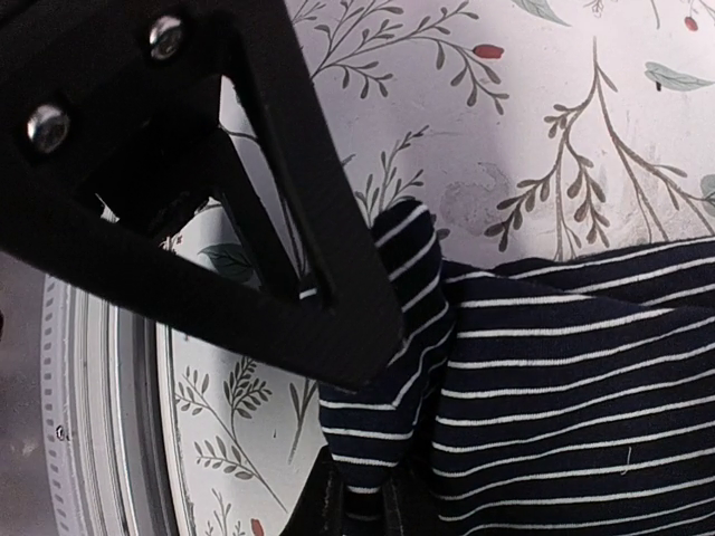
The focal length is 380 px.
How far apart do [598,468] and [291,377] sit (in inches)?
3.74

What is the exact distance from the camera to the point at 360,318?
6.1 centimetres

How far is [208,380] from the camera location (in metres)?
0.135

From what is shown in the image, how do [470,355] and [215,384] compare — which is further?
[215,384]

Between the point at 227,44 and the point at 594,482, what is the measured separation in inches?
4.79

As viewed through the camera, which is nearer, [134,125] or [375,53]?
[134,125]

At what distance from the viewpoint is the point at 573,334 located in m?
0.080

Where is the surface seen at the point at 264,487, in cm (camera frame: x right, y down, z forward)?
(-3.3, 7.7, 11.4)

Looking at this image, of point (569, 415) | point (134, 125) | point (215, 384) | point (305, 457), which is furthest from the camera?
point (215, 384)

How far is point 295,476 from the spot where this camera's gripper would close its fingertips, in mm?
33

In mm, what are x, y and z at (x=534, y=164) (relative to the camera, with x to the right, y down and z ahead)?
(52, -30, 101)

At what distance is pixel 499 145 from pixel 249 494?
14.5 cm

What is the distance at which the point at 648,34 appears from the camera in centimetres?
9.0

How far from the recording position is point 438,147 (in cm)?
11.6

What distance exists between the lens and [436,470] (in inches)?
3.37

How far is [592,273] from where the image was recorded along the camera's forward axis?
0.283 ft

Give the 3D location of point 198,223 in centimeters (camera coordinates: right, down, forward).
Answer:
(-7.1, -1.8, 15.6)

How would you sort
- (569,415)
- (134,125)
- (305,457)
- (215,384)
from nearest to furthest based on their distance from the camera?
(134,125) → (569,415) → (305,457) → (215,384)

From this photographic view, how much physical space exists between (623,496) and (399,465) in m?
0.059

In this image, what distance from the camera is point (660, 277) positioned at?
0.252ft

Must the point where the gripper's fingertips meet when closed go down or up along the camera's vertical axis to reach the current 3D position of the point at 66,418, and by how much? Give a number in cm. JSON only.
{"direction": "down", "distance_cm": 4.5}

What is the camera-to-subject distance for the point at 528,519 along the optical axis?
0.246 feet

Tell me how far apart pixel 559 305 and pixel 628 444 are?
41 millimetres

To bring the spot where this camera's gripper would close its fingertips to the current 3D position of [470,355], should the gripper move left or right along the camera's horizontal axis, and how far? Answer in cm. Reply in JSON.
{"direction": "right", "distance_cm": 2.6}

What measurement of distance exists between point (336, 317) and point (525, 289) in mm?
53

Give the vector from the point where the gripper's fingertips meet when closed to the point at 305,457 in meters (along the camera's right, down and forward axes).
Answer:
(-0.019, 0.009, 0.018)

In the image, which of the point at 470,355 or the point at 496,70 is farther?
the point at 496,70
